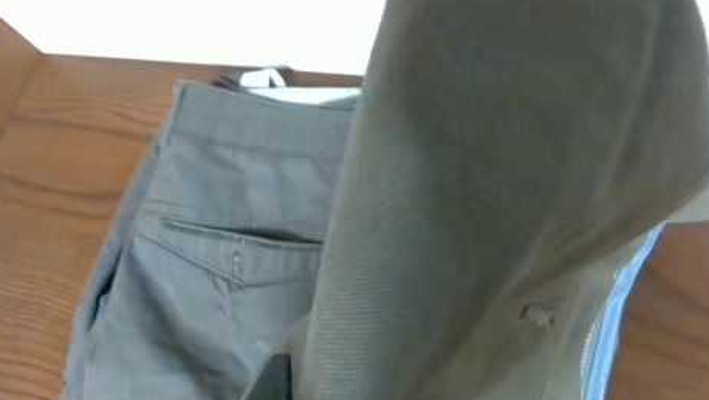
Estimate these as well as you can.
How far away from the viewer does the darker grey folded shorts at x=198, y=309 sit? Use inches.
The camera is 12.5 inches from the darker grey folded shorts at x=198, y=309.
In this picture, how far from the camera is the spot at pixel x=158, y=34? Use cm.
The spot at pixel x=158, y=34 sits about 40.4 centimetres away.
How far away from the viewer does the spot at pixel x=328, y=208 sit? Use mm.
That's 326 millimetres.
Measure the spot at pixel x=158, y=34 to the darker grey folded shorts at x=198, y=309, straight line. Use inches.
approx 9.2 inches
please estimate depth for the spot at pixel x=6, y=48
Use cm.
That's 44.9 centimetres.
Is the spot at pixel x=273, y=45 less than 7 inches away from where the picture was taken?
no
